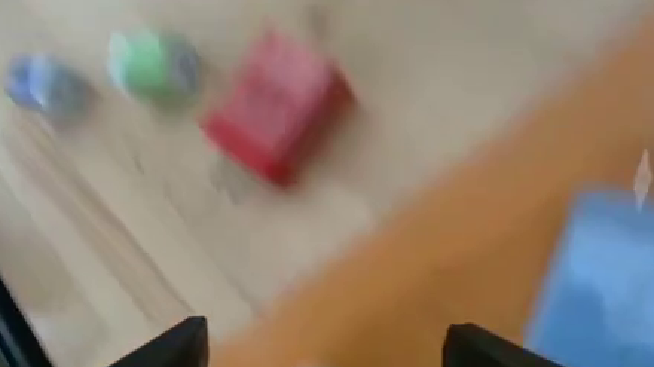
Turning the picture a quarter turn clockwise, is the blue block at (644, 283) then above or below the red block at (290, 94)?
Answer: below
Is the blue block at (644, 283)'s pixel x-coordinate less than half the image width?
Answer: no
If the camera may only move in a straight line, which of the blue block at (644, 283) or the red block at (290, 94) is the longer trip to bump?
Answer: the red block
